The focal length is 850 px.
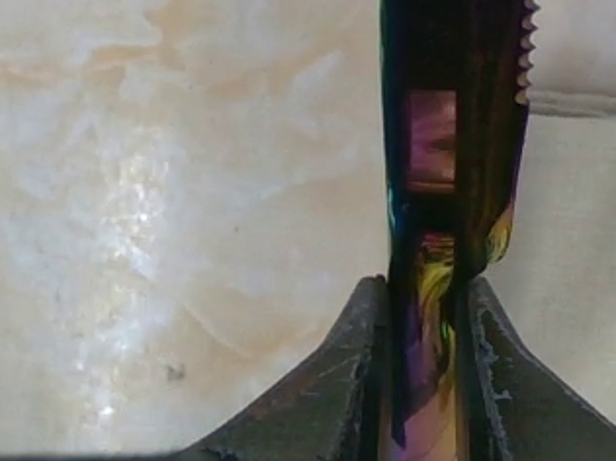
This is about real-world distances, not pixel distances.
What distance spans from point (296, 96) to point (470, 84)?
5.70 inches

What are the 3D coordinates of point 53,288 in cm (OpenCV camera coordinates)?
(-7.8, 1.8, 28.5)

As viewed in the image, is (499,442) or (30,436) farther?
(30,436)

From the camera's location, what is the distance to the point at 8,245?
28.8 cm

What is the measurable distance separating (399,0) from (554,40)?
135 mm

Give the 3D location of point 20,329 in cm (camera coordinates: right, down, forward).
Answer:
(-9.0, 3.1, 29.1)

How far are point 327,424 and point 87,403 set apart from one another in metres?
0.22

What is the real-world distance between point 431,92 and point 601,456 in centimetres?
5.5

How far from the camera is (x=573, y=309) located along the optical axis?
0.22m

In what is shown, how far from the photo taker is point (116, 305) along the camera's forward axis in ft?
0.92

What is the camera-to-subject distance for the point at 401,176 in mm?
122

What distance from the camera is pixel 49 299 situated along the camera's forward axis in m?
0.29

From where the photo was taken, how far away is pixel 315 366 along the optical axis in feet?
0.34

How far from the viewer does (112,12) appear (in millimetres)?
266

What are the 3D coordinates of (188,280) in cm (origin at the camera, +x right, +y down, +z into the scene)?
(-3.5, 1.5, 27.0)

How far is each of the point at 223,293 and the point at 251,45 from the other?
75 mm

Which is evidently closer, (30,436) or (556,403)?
(556,403)

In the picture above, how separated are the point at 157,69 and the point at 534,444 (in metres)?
0.21

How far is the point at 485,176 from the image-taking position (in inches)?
4.72

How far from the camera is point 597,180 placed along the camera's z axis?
21.9 centimetres
